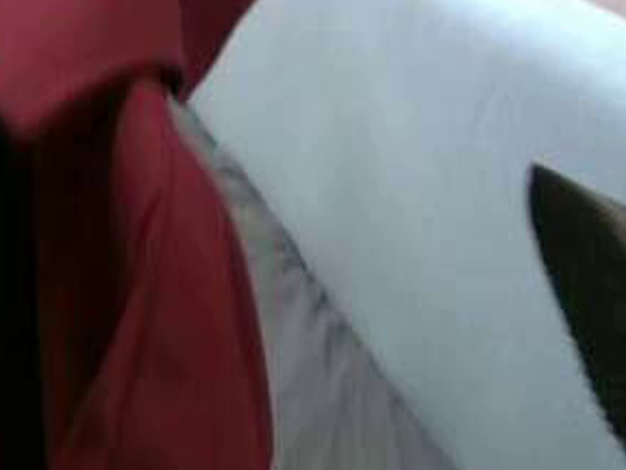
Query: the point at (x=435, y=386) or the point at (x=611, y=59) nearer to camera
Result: Between the point at (x=435, y=386) and the point at (x=611, y=59), the lens is nearest to the point at (x=611, y=59).
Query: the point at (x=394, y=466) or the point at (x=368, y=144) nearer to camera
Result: Between the point at (x=394, y=466) and the point at (x=368, y=144), the lens is nearest to the point at (x=394, y=466).
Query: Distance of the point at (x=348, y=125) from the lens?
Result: The camera is separated from the point at (x=348, y=125) by 967 mm.
